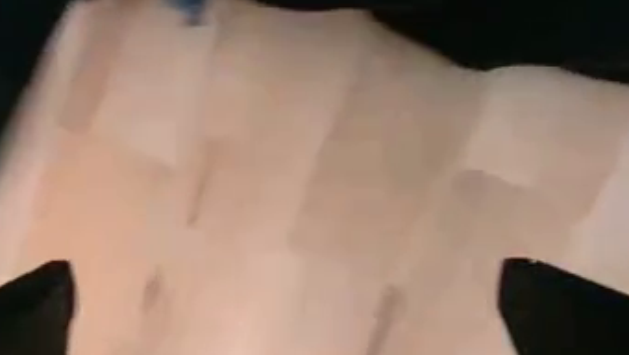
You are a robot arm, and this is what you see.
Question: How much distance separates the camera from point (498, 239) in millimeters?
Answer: 204 millimeters

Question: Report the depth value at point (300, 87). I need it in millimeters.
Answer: 194 millimeters

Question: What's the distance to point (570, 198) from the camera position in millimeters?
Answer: 201 millimeters

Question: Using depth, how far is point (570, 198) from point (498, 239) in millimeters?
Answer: 25 millimeters

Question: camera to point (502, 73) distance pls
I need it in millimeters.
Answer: 193 millimeters

